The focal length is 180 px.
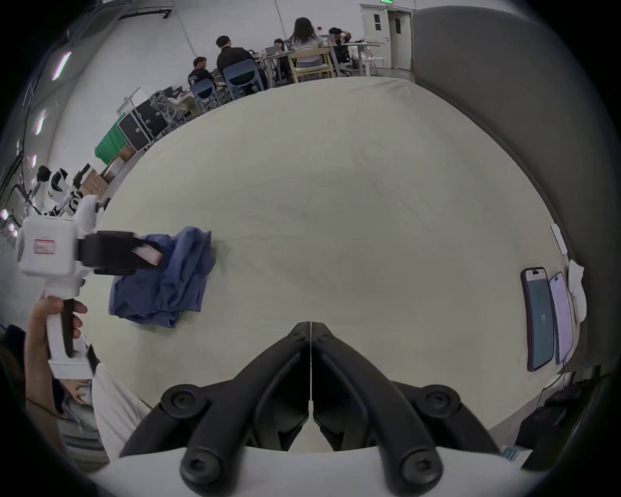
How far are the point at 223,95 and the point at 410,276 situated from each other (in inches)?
158.18

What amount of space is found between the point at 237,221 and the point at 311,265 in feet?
0.53

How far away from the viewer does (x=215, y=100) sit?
7.706ft

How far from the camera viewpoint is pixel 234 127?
0.57 meters

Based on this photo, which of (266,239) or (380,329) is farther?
(266,239)

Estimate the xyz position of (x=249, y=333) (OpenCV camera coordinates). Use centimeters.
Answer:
(-7.7, 10.6, 20.8)

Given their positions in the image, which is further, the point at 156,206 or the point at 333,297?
the point at 156,206

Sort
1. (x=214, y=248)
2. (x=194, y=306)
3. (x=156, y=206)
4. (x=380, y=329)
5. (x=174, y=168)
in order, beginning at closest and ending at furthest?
1. (x=380, y=329)
2. (x=194, y=306)
3. (x=214, y=248)
4. (x=156, y=206)
5. (x=174, y=168)

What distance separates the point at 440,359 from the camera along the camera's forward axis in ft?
0.49

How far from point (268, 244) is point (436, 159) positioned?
37.1cm

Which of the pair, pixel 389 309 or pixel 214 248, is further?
pixel 214 248

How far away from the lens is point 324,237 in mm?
254

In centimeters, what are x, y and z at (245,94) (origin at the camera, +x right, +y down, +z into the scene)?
(-111.3, -264.2, 228.8)

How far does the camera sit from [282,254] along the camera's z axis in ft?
0.83

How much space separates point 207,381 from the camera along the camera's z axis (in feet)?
0.60

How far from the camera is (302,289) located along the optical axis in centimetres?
22.4

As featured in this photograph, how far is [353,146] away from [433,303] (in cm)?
33.6

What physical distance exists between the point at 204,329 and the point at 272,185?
27.0 cm

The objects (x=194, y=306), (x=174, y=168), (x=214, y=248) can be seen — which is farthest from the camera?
(x=174, y=168)

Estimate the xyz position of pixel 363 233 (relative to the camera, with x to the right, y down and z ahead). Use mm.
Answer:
(73, -21, 245)

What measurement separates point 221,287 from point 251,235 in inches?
3.66

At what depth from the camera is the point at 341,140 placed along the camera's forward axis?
14.60 inches

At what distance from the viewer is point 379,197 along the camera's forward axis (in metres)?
0.27
